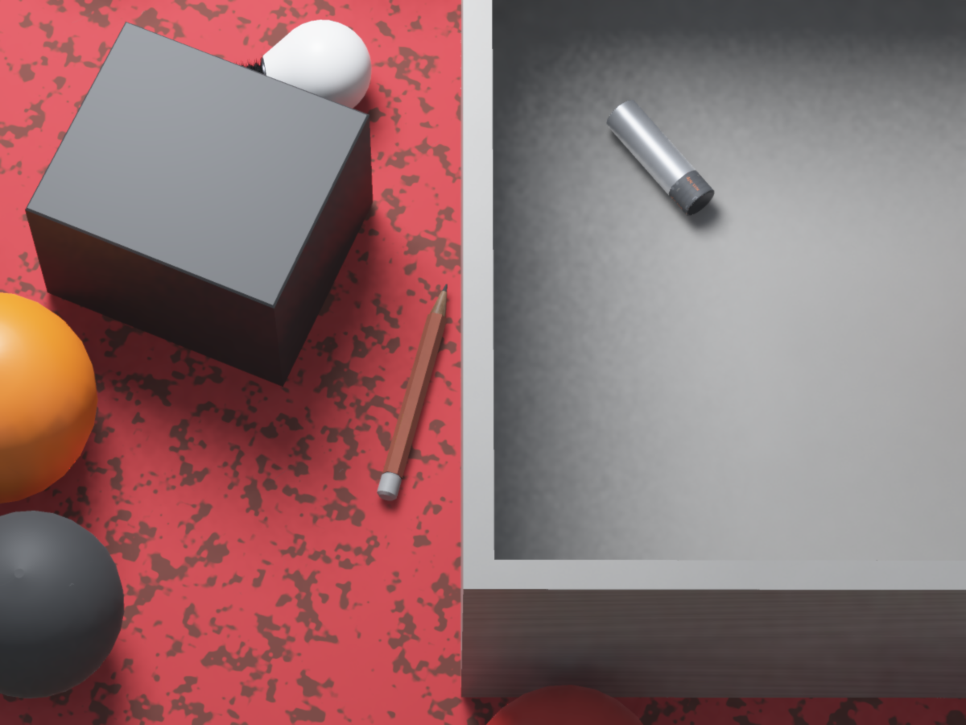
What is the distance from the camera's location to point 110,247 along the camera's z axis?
3.809 ft

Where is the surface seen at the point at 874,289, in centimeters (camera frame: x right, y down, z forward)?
(15.1, -2.8, 123.2)

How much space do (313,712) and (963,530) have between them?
9.87 inches

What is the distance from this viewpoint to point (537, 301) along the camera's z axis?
122.8cm

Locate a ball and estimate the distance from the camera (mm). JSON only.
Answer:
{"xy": [54, 604], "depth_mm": 1115}

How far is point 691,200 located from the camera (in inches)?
48.49

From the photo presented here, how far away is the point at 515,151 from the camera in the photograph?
1.254 meters

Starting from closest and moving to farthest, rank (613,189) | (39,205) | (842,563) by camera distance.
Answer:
(842,563) < (39,205) < (613,189)

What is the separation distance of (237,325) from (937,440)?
0.875 ft

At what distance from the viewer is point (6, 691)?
113.3cm

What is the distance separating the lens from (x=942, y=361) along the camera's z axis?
4.005 feet

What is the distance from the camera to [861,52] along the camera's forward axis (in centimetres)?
127.3

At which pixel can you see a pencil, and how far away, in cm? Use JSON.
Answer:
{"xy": [414, 399], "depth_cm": 120.7}

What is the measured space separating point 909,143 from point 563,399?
0.175 m

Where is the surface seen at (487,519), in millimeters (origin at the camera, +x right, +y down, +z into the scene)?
(1, 52, 1068)

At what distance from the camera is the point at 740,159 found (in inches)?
49.34

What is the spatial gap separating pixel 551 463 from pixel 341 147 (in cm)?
14.3

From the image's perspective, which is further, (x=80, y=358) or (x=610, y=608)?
(x=80, y=358)

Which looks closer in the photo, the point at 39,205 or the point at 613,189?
the point at 39,205
